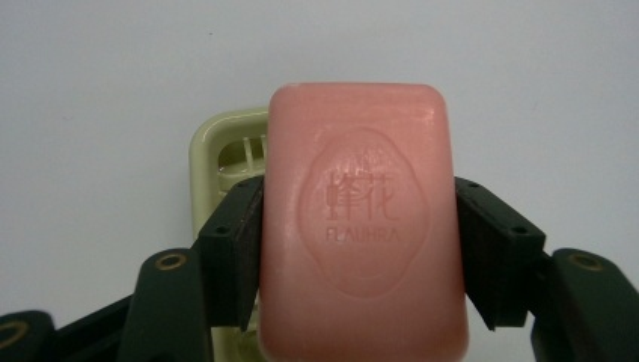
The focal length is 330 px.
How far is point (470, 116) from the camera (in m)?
0.20
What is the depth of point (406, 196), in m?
0.08
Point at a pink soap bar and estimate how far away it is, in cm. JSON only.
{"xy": [362, 299], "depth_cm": 7.6}
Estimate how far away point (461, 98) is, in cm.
20.2
